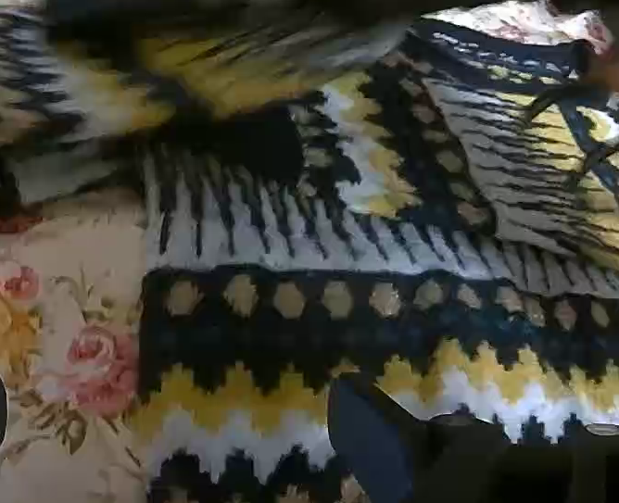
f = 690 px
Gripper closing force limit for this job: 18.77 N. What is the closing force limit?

18.77 N

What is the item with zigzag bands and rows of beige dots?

A patterned knit garment, likely a sweater

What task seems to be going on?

A patterned knit garment seems to be being folded or spread out on a floral surface.

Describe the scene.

A knit item patterned in black, white, yellow and beige lies partly folded on a floral fabric with pink roses. Dark gripper parts show at the bottom, and another dark, thin-pronged shape is at the right edge. Part of the knit at the top is blurred and looks raised.

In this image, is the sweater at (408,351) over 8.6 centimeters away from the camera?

Yes.

